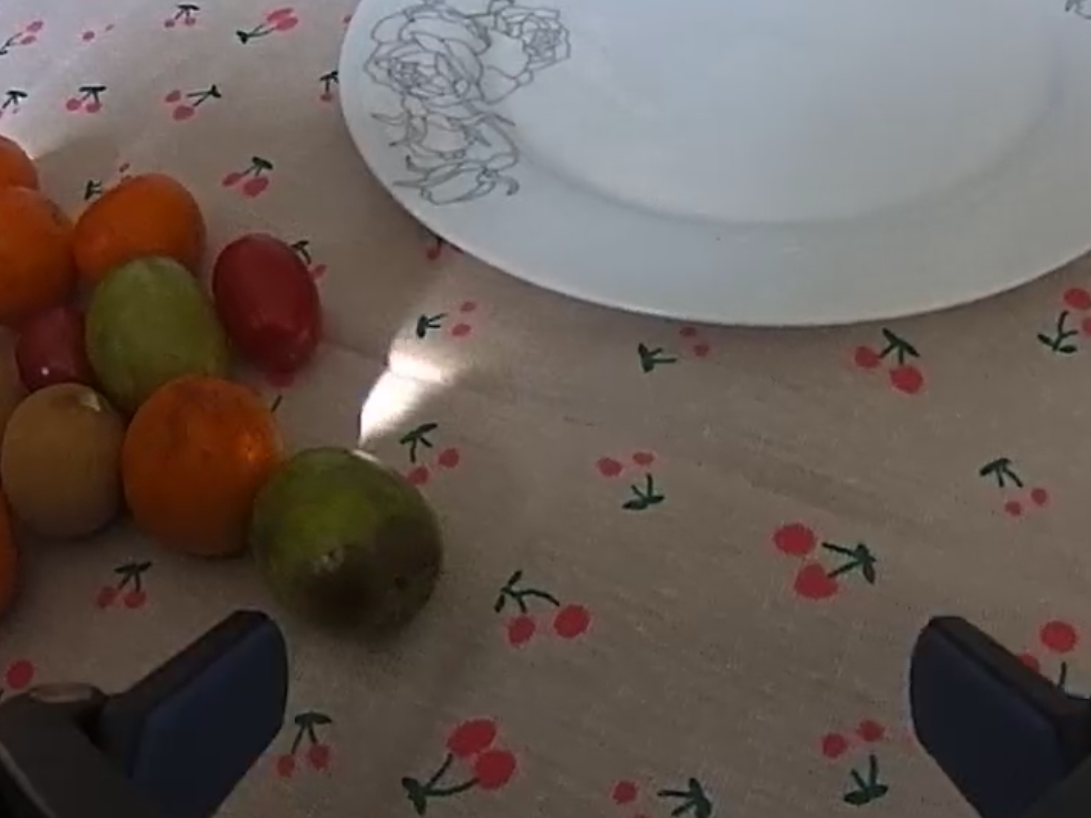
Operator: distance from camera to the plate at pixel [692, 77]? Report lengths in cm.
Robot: Approximately 26.5 centimetres.
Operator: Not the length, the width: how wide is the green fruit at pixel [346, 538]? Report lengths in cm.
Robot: Approximately 3.2 centimetres.
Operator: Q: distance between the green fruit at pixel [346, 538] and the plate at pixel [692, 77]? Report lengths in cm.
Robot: Approximately 14.8 centimetres.
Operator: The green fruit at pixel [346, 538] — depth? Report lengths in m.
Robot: Approximately 0.169 metres.
